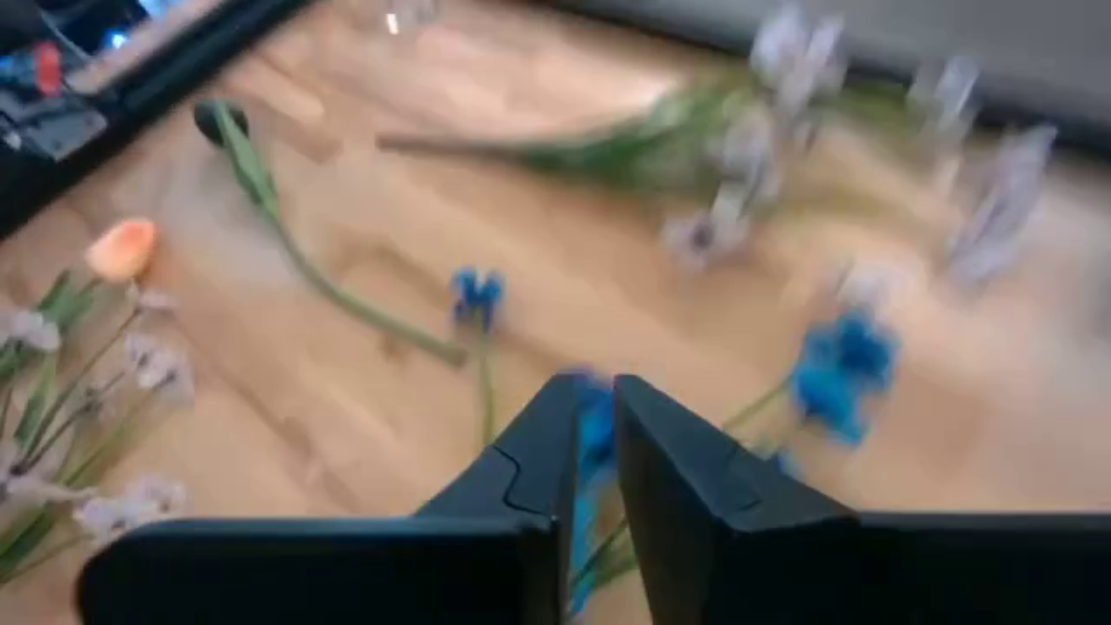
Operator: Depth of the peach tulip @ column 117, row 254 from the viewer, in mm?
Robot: 370
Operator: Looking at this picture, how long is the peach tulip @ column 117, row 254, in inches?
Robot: 1.9
